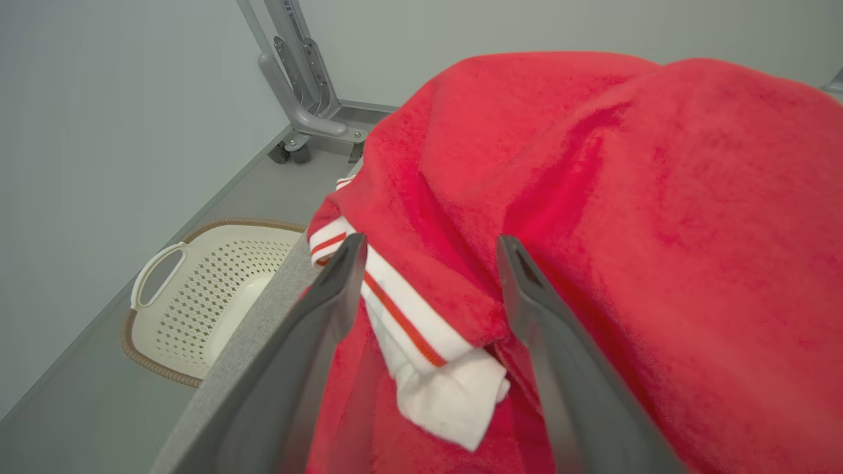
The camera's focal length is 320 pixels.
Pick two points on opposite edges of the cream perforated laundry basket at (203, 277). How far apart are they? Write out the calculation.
Real size ≈ 24.5 cm
Endpoints: (144, 366), (244, 218)
Size in pixels = sqrt((244 - 144)^2 + (366 - 218)^2) = 179 px
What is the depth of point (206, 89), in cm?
60.1
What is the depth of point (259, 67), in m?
0.69
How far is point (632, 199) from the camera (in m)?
0.11
